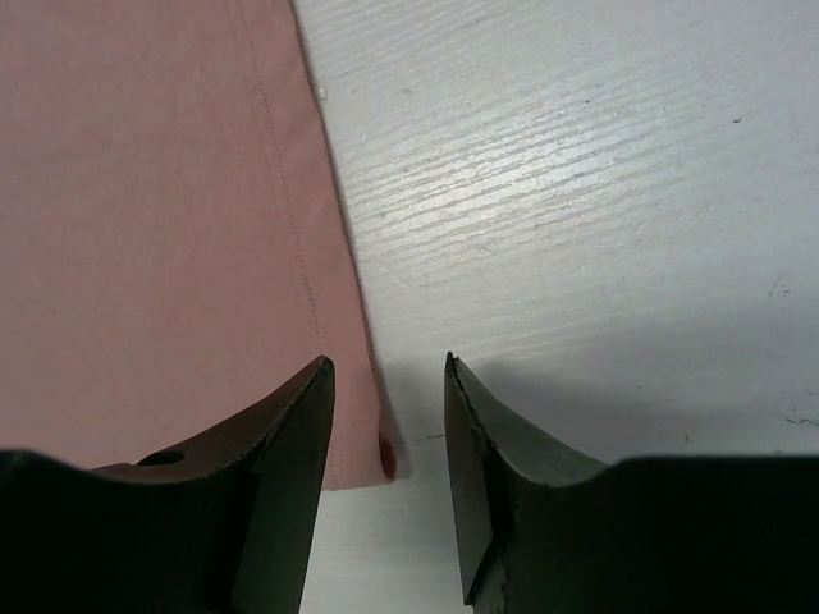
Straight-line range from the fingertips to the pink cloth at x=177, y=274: 4.4 inches.
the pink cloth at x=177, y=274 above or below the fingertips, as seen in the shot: Above.
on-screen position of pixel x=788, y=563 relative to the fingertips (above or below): Below.
